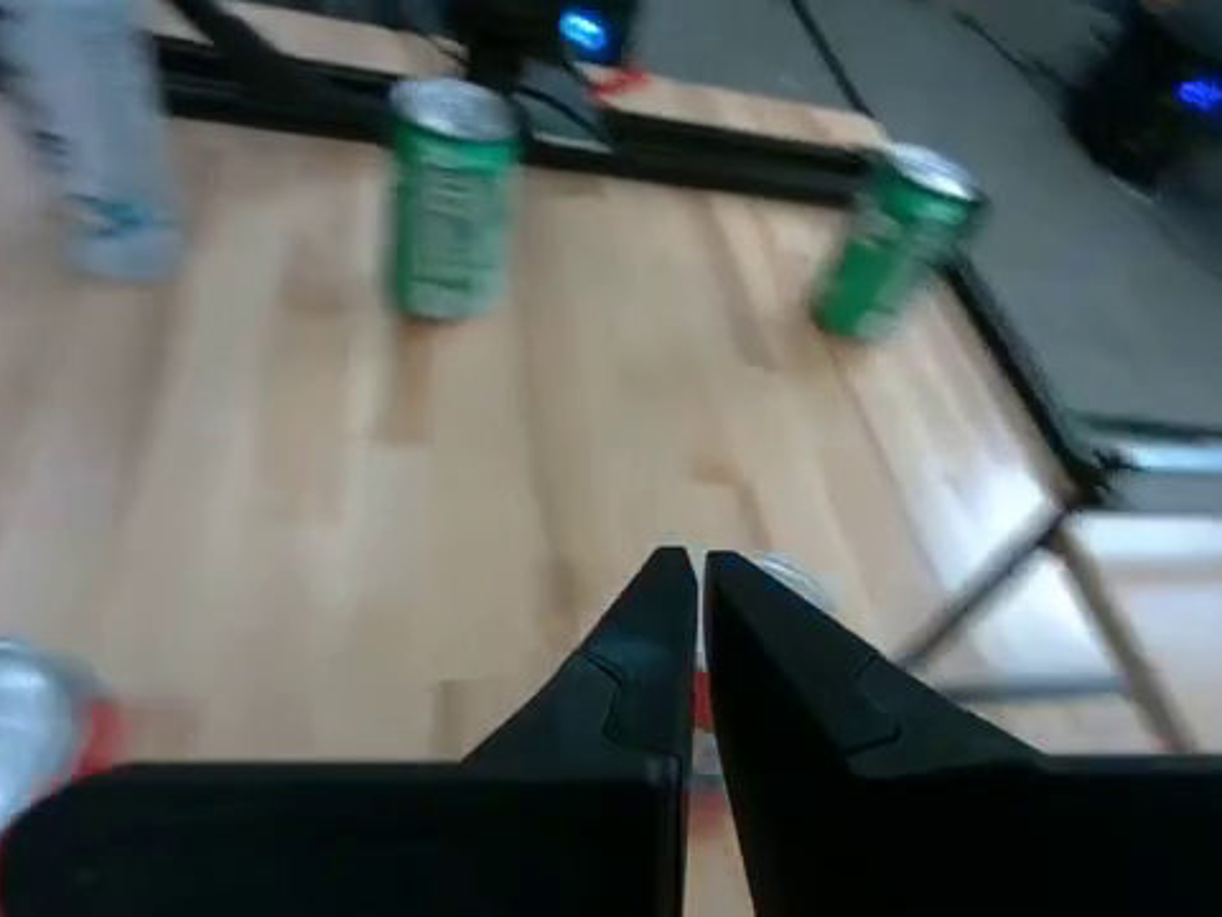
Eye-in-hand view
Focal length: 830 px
(1) What is the direct line distance between the green can at column 456, row 154 and the silver can at column 72, row 59?
a: 17 cm
b: 12 cm
c: 8 cm
d: 24 cm
Solution: a
(2) Width of the green can at column 456, row 154 greater than 3.7 cm?
a: No
b: Yes
Solution: b
(3) What size is the green can at column 456, row 154 along its longest edge?
a: 5 cm
b: 13 cm
c: 3 cm
d: 8 cm
Solution: b
(4) Camera-to-silver can at column 72, row 59 range?
a: 36 cm
b: 76 cm
Solution: a
